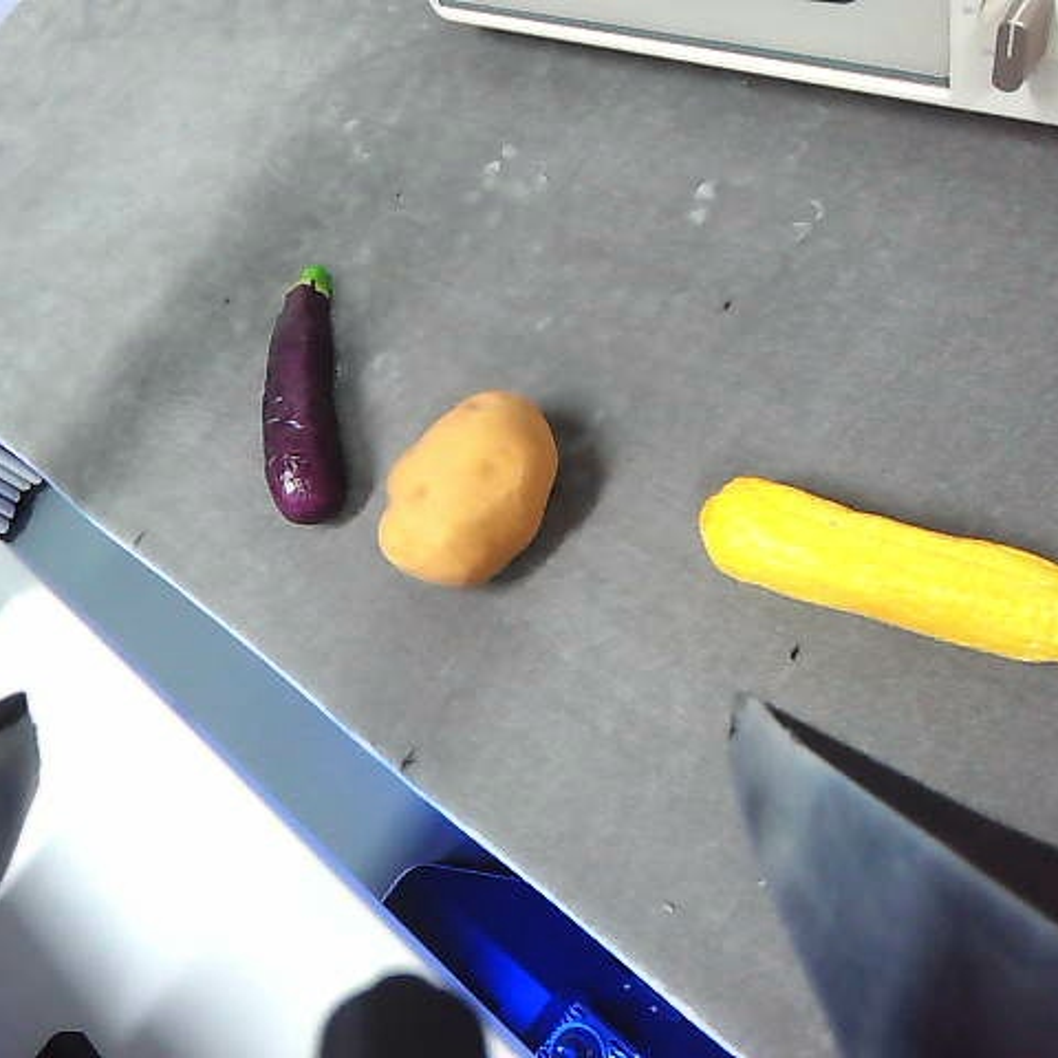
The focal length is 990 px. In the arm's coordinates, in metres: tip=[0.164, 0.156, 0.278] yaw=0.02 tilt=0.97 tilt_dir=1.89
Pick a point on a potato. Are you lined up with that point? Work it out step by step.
Potato: at (472, 486)
Where the gripper would land if lowered straight down: (689, 964)
Offset right in the image ~ -0.051 m
Offset up in the image ~ 0.173 m
Image right, in the arm's axes = (cos(yaw), sin(yaw)) = (cos(0.02), sin(0.02)) = (1.000, 0.020)
Image up, in the arm's axes = (-sin(yaw), cos(yaw)) = (-0.020, 1.000)
Move = offset right * image right + offset up * image up = -0.051 * (1.000, 0.020) + 0.173 * (-0.020, 1.000) = (-0.054, 0.172) m
New position = tip + move = (0.164, 0.156) + (-0.054, 0.172) = (0.110, 0.328) m
Length of the move = sqrt((-0.054)**2 + 0.172**2) = 0.180 m
Lined up (within 0.02 m)? 0.180 >= 0.02, so no
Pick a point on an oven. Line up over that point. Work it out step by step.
Oven: at (765, 34)
Where the gripper would land if lowered straight down: (689, 964)
Offset right in the image ~ 0.097 m
Offset up in the image ~ 0.359 m
Image right, in the arm's axes = (cos(yaw), sin(yaw)) = (cos(0.02), sin(0.02)) = (1.000, 0.020)
Image up, in the arm's axes = (-sin(yaw), cos(yaw)) = (-0.020, 1.000)
Move = offset right * image right + offset up * image up = 0.097 * (1.000, 0.020) + 0.359 * (-0.020, 1.000) = (0.090, 0.361) m
New position = tip + move = (0.164, 0.156) + (0.090, 0.361) = (0.254, 0.517) m
Length of the move = sqrt(0.090**2 + 0.361**2) = 0.372 m
Lined up before moving (within 0.02 m)? 0.372 >= 0.02, so no
